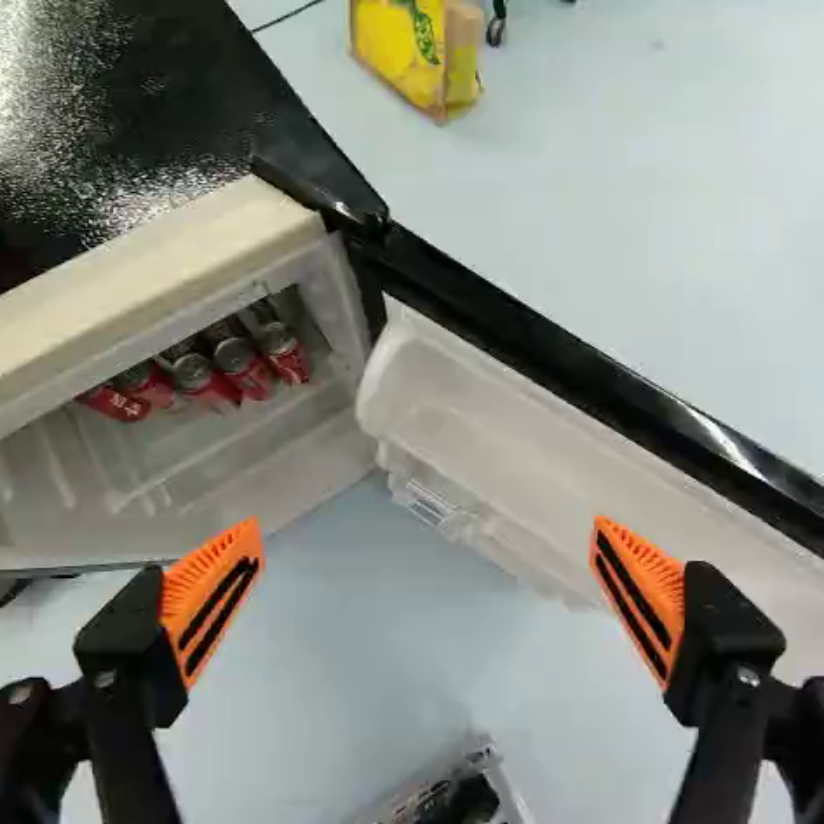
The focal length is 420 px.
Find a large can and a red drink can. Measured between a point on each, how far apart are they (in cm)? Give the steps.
Large can: pixel (194, 375), depth ≈ 53.5 cm
Red drink can: pixel (140, 382), depth ≈ 53.6 cm
Difference across the image ≈ 7.1 cm
Depth difference = 53.6 - 53.5 = 0.1 cm
Distance = √(difference across the image² + depth difference²) = √(7.1² + 0.1²) = 7.1 cm
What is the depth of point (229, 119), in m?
0.270
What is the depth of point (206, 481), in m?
0.757
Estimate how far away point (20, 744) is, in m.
0.089
